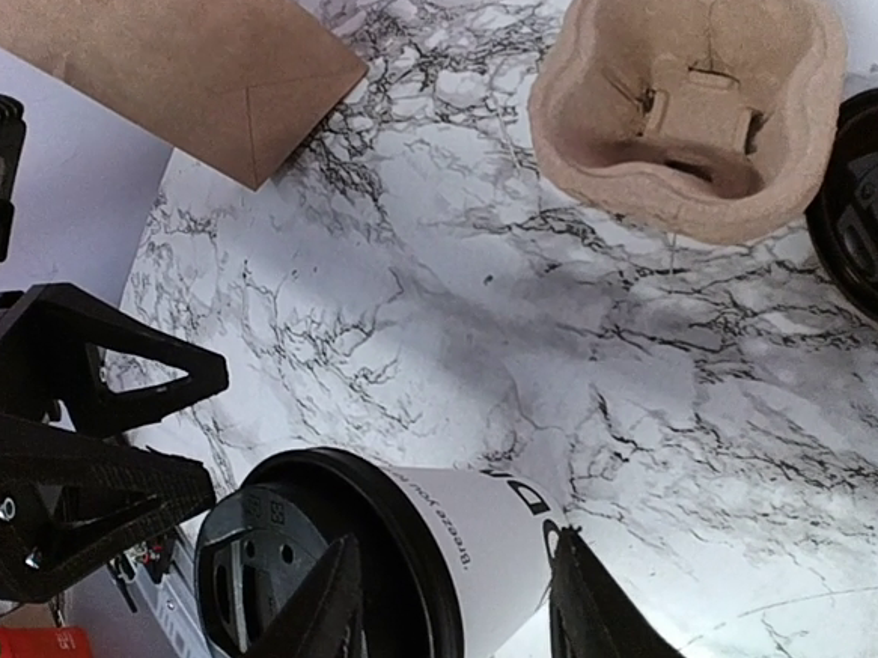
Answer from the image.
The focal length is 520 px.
Suppose the picture is shown in a mirror. Does the brown paper bag seen at 176,32 then appear on the left?
no
If the black lid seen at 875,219 were dragged vertically to the bottom of the photo, would the bottom-right quarter contain it?
yes
Judging by the camera image, is 'the gripper is not to the right of the black lid' true or false?
true
Was the camera aimed too far left to have the brown paper bag seen at 176,32 centred?
no
